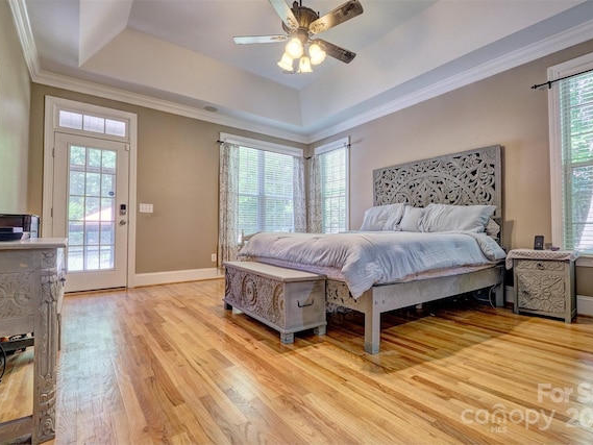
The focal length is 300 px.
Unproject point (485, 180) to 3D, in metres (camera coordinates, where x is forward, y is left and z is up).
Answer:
(3.25, -2.12, 0.47)

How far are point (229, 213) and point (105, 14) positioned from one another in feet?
9.10

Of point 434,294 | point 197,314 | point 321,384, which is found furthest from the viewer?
point 197,314

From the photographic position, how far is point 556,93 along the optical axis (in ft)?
9.03

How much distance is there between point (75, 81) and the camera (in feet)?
12.5

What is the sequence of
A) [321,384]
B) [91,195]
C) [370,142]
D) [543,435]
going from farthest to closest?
[370,142] > [91,195] > [321,384] > [543,435]

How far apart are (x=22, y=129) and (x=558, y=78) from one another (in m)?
5.28

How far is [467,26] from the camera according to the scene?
2.95 m

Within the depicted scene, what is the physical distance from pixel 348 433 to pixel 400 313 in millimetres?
1870

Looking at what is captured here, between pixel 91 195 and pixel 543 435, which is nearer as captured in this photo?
pixel 543 435

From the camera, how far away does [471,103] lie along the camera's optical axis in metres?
3.42

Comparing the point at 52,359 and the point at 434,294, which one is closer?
the point at 52,359

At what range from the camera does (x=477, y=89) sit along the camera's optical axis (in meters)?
3.36

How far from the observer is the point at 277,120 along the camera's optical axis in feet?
16.5

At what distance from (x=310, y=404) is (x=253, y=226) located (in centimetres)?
412

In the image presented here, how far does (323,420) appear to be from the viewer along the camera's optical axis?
123cm

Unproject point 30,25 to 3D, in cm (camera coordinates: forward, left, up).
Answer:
(285, 241, 179)

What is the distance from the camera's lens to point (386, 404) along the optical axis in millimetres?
1321

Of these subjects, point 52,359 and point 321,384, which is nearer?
point 52,359

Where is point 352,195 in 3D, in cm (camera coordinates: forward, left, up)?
(500, -96, 46)

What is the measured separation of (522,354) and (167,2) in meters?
4.39

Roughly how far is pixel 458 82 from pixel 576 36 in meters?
1.09

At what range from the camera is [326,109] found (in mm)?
4774
